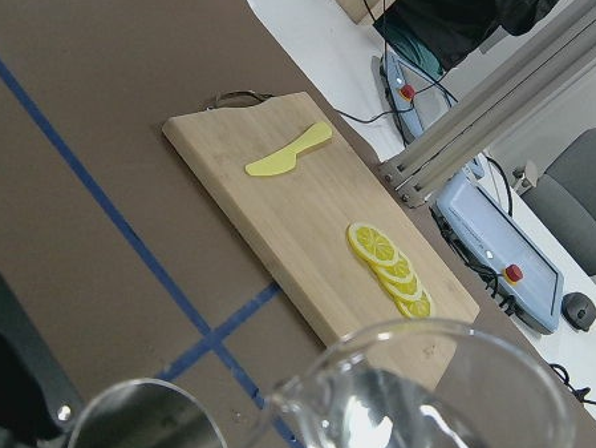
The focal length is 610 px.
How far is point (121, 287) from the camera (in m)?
0.41
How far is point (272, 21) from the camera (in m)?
1.10
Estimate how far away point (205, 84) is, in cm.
63.3
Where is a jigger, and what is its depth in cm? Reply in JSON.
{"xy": [142, 434], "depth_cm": 20.3}
